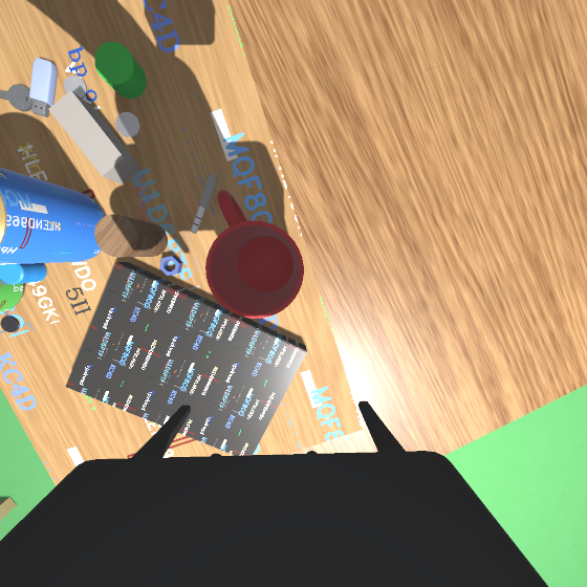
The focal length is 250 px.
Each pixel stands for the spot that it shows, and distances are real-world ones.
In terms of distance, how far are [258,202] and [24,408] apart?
14.47 inches

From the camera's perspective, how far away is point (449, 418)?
1.075 feet

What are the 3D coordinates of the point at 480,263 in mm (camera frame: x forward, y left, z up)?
(298, -220, 35)

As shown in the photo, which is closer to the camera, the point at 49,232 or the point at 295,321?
the point at 49,232

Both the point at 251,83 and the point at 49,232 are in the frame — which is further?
the point at 251,83

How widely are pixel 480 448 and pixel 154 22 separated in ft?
5.468

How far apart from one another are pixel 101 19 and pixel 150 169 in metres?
0.140

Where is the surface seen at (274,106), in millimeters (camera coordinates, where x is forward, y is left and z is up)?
(264, 20, 194)

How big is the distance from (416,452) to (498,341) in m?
0.313

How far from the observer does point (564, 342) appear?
0.318 metres

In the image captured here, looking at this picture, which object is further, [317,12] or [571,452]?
[571,452]

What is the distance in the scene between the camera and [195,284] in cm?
28.8

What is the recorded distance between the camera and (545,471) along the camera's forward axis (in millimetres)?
1198

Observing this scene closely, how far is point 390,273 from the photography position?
0.295 m

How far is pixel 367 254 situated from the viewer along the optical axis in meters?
0.291

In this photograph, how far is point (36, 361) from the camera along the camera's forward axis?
0.294 m

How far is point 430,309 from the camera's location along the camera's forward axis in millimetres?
304
